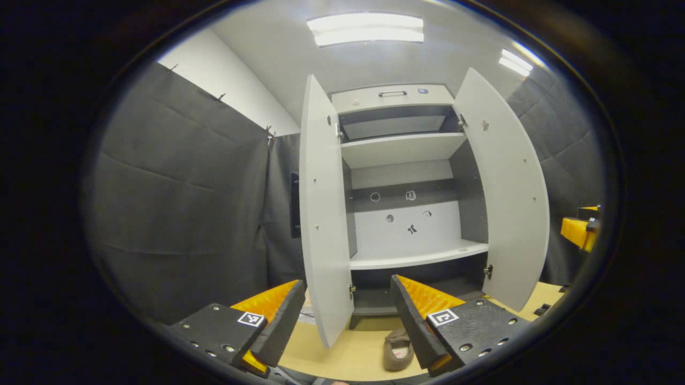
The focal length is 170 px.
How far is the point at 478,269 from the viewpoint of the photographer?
20.10 inches

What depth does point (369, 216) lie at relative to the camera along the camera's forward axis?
774 mm

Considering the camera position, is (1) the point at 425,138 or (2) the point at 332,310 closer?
(2) the point at 332,310

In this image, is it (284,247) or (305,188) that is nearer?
(305,188)

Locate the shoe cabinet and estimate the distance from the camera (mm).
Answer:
(402, 176), 763 mm

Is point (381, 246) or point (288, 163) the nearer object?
point (381, 246)

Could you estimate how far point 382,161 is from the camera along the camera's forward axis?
75.4 centimetres

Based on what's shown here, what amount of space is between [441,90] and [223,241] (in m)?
1.444

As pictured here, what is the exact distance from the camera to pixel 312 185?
0.356 m

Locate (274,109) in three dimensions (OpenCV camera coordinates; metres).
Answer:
(-1.016, -1.416, 2.083)

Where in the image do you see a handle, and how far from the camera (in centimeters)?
(393, 94), 58.6 centimeters

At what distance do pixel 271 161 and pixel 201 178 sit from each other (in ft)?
2.185

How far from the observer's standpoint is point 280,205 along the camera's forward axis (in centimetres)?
120.1

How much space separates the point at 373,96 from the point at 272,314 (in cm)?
80.2

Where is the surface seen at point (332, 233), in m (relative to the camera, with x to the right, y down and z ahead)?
(-0.029, 0.113, 0.430)

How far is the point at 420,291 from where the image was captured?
0.370ft

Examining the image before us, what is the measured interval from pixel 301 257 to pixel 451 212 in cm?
97.8

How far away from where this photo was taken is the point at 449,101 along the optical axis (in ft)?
1.629

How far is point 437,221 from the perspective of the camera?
2.211 feet
